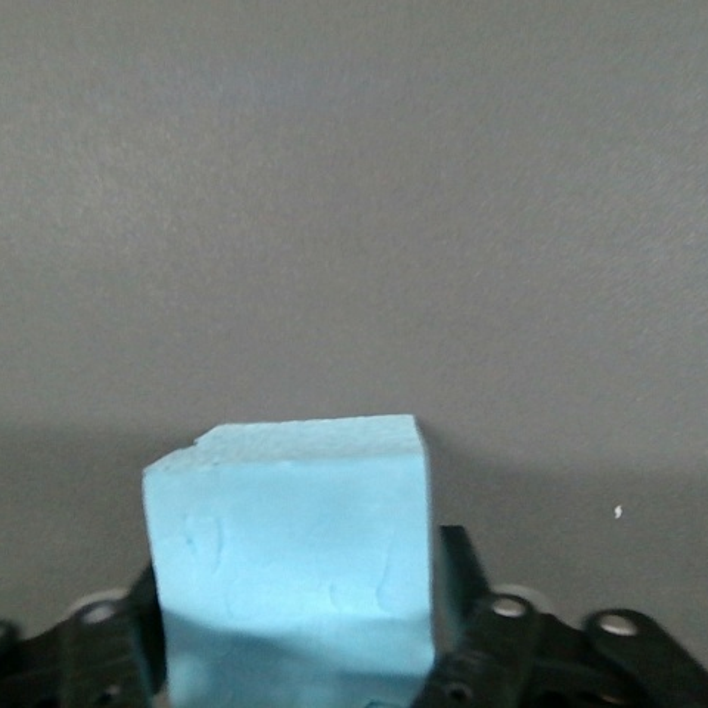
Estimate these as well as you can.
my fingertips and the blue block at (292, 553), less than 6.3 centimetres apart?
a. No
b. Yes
b
